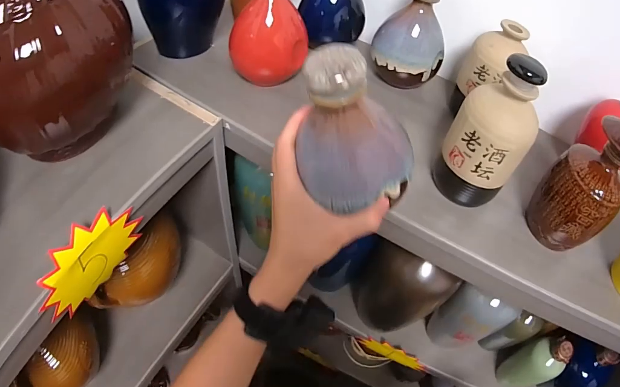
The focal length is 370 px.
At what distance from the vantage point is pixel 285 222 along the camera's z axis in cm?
31.3

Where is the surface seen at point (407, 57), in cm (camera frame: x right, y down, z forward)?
(13.3, -18.7, 47.5)

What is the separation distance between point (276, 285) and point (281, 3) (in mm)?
336

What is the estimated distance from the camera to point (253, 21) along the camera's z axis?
0.437 m

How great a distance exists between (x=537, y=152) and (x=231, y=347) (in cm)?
45.6

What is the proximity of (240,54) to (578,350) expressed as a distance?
0.771 m

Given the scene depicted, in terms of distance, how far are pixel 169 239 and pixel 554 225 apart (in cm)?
58.0

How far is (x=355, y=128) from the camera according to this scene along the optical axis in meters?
0.274

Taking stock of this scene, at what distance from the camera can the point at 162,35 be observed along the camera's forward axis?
500 millimetres

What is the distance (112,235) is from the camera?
0.364 metres

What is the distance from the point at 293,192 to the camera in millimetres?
310

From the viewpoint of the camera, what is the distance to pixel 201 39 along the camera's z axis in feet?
1.746

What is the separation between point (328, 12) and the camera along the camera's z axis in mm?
520

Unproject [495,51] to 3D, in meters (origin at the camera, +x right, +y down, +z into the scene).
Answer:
(0.230, -0.176, 0.399)

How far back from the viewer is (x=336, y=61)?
237 millimetres

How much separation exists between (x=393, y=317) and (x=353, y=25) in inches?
19.65

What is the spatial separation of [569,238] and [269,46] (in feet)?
1.435

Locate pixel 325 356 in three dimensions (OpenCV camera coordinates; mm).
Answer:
(36, 502, 1067)
